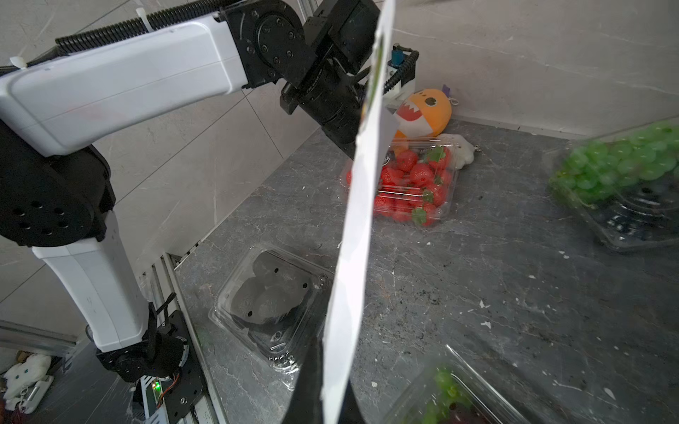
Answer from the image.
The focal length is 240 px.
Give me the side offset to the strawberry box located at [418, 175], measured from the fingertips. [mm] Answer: 160 to the right
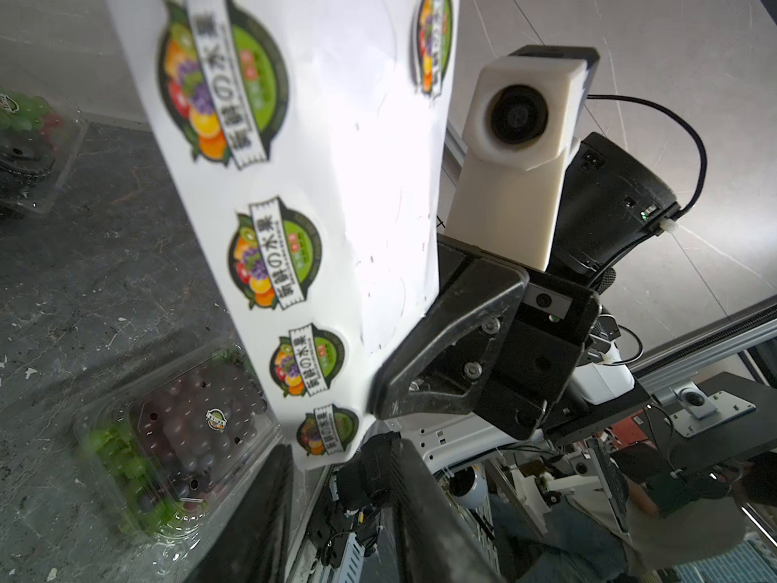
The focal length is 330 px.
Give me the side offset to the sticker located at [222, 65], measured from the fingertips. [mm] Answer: 19 to the left
